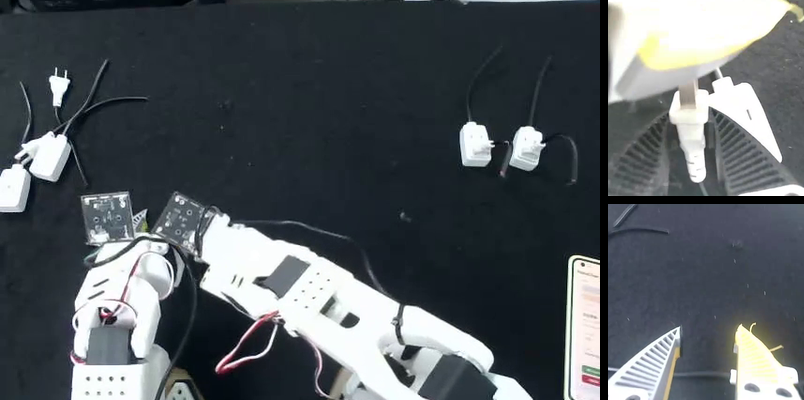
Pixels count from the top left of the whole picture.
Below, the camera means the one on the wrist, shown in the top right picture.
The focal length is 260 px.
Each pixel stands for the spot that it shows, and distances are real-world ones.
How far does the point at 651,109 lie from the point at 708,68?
0.316 ft

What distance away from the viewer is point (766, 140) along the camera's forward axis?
147 mm

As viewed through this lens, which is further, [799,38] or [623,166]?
[799,38]

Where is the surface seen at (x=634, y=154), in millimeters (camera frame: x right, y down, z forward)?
(-26, 20, 96)

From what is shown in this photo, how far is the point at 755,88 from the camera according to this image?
0.165 meters

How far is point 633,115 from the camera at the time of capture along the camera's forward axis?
156 millimetres

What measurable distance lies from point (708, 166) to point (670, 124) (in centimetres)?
5.4

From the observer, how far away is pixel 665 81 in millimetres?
66

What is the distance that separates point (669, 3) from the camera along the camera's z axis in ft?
0.167

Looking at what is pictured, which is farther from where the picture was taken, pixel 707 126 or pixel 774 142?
pixel 774 142

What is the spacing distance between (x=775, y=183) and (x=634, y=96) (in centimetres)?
5.1

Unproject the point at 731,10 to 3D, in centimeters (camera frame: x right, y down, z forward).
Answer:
(0.7, -2.3, 6.7)

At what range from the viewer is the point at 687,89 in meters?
0.110

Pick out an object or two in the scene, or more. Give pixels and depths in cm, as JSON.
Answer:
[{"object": "small white two-prong plug", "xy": [689, 123], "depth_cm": 11.4}]

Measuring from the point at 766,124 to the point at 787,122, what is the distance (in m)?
0.026

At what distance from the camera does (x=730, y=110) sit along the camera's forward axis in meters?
0.144

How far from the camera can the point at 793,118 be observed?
0.167m

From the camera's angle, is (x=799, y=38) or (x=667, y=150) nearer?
(x=667, y=150)
